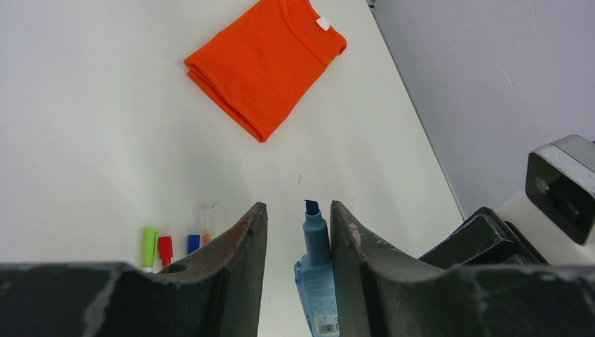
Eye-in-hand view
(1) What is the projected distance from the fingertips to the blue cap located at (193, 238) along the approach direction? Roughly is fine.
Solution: 8 centimeters
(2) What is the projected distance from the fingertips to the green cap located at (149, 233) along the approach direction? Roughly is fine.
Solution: 7 centimeters
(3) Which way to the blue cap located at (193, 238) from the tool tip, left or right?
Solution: left
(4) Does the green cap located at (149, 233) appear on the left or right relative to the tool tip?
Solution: left
